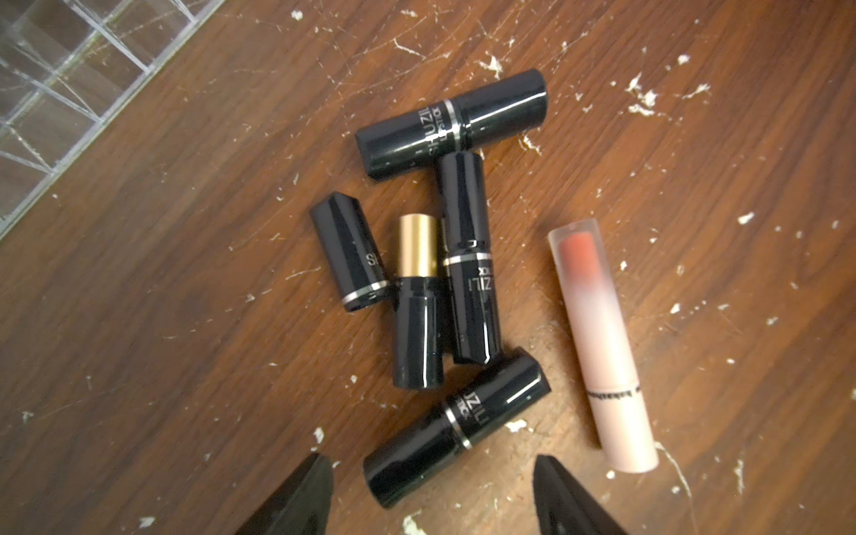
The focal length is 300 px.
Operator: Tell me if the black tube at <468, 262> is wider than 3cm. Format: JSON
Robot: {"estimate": false}
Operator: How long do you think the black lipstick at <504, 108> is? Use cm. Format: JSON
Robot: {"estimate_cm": 7.6}
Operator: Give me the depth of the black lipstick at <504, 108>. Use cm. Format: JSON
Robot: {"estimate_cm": 11.7}
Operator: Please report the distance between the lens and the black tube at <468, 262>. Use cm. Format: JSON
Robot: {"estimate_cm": 11.6}
